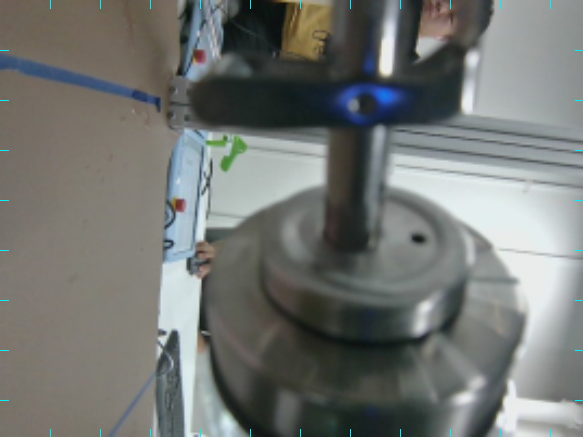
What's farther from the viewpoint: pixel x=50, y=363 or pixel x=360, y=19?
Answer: pixel x=50, y=363
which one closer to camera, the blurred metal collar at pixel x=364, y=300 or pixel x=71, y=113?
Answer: the blurred metal collar at pixel x=364, y=300
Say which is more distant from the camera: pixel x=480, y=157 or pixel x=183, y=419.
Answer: pixel x=183, y=419
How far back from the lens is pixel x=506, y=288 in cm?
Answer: 11.5 centimeters
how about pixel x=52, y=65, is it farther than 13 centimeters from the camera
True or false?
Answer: true
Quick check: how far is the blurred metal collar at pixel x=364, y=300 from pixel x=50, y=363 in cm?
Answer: 35.9 centimeters
